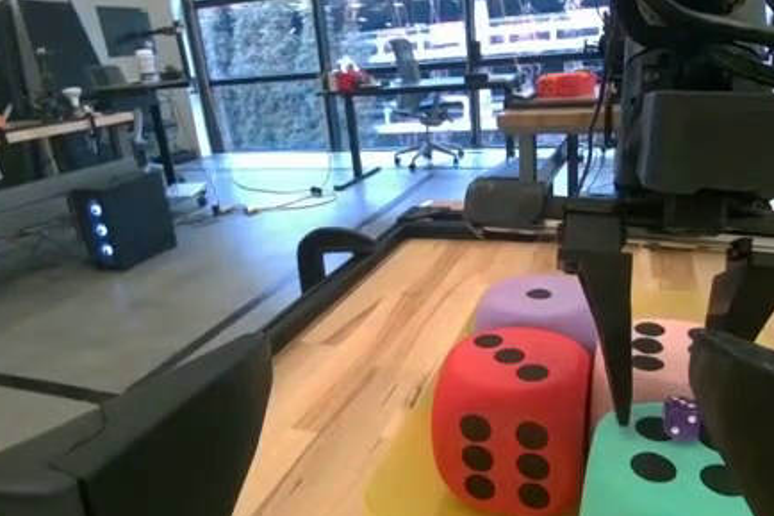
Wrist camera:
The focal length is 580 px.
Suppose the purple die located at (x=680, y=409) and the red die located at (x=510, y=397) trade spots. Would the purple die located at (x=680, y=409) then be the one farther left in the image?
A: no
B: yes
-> B
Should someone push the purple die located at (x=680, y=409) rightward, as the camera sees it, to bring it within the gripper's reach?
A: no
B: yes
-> A
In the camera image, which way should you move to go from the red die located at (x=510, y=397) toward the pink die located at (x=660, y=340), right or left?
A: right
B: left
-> A
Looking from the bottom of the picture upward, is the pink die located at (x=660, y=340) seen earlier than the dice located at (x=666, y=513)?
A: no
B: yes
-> A
